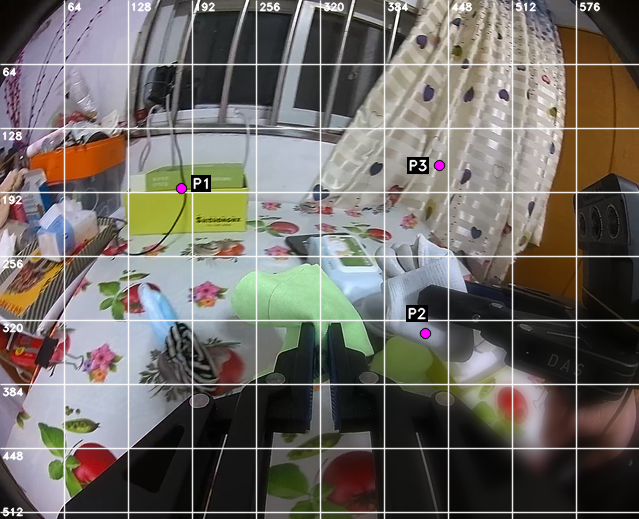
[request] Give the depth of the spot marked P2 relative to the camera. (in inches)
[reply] The spot marked P2 sits about 5.4 inches away.
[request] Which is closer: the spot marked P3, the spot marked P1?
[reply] The nearer one is the spot marked P1.
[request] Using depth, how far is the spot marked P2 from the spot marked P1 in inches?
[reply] Roughly 18.5 inches in a straight line.
